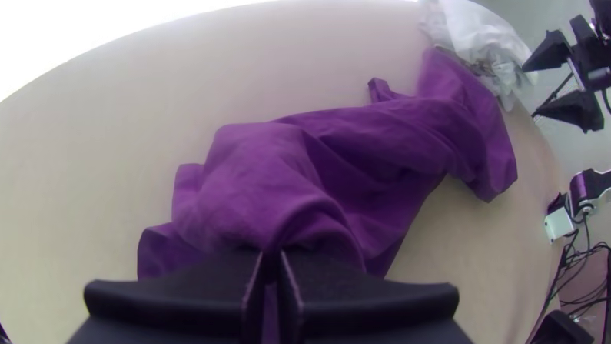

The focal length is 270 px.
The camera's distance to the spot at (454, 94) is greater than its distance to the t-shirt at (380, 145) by 9.1 centimetres.
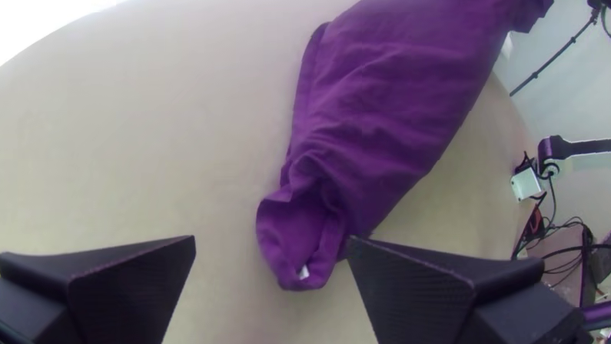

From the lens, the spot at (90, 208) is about 21.1 centimetres away.
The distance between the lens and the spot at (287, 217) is 22.4 centimetres.
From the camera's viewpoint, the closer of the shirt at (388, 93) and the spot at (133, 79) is the shirt at (388, 93).
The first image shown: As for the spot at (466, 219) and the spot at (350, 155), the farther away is the spot at (466, 219).
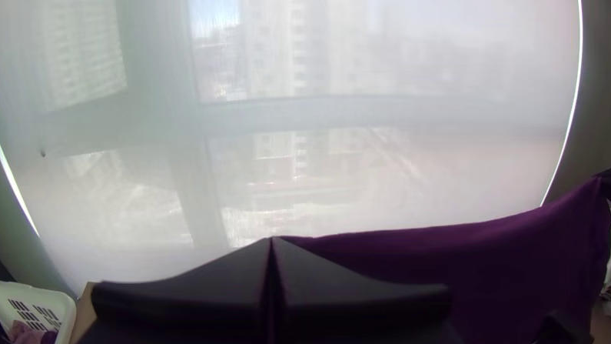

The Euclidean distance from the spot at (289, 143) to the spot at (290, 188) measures 10.6 centimetres.
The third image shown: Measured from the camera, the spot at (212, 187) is 54.4 centimetres away.
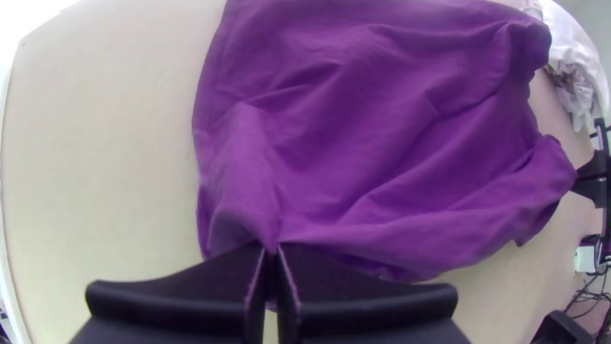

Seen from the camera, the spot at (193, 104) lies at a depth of 22.8 centimetres.
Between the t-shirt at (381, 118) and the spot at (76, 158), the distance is 30.4 centimetres.
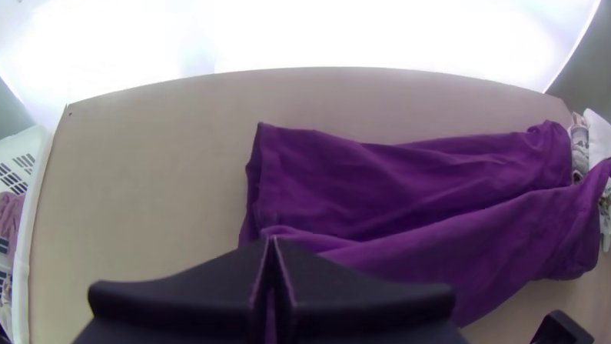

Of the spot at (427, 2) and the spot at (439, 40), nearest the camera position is the spot at (427, 2).
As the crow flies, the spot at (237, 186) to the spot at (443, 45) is 67.1 centimetres.
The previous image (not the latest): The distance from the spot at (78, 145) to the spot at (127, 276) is 14.7 centimetres.
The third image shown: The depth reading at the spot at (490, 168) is 67.0 centimetres.
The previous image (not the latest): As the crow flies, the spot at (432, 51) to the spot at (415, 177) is 14.9 centimetres.
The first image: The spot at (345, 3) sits 50.9 centimetres from the camera.
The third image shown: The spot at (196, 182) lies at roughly 53.0 centimetres from the camera.
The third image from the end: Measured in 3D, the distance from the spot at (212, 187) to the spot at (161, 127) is 16.9 centimetres.
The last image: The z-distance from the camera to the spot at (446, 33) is 56.5 centimetres.
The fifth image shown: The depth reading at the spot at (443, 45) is 59.8 centimetres.
